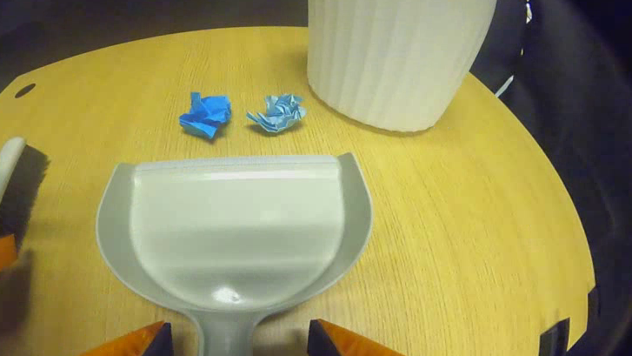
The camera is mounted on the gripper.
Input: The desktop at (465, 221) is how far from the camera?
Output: About 26.2 cm from the camera.
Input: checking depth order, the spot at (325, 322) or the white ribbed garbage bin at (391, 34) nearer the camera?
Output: The nearer one is the spot at (325, 322).
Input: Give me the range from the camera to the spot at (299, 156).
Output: Roughly 24.4 cm.
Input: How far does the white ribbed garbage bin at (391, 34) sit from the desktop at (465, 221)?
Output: 21.2 cm or so.
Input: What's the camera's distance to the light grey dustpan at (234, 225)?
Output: It's 20.8 cm away.
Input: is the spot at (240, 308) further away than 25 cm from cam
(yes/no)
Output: No.
